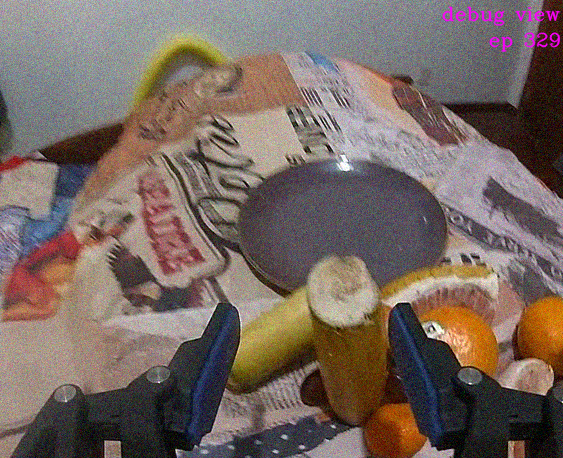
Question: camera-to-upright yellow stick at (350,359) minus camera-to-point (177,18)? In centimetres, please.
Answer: -97.7 cm

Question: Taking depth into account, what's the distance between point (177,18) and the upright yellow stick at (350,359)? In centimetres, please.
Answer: 140.8 cm

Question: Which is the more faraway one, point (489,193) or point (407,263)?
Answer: point (489,193)

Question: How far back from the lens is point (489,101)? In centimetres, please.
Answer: 186.0 cm

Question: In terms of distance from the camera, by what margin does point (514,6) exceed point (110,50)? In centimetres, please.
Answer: 24.4 cm

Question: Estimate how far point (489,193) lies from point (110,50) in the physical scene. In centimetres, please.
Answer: 141.1 cm

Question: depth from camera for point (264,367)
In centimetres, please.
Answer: 18.5 cm

